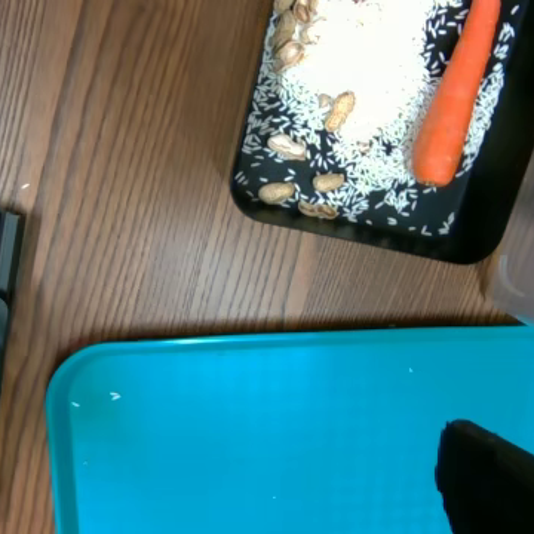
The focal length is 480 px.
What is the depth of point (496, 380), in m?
0.387
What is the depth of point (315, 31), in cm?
30.6
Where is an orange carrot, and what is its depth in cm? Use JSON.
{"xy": [441, 140], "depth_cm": 31.0}
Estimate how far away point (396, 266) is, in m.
0.358
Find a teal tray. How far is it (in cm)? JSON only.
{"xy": [257, 435], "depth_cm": 37.8}
